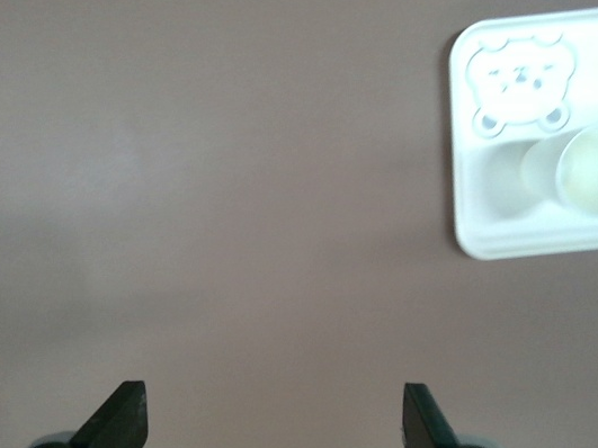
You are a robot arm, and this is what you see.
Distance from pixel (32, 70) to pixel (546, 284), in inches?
21.8 inches
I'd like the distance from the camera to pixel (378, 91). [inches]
16.5 inches
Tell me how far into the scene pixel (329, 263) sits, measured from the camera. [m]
0.444 metres
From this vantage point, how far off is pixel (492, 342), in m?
0.454 metres
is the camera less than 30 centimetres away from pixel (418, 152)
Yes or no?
No
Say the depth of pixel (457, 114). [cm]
41.8 centimetres
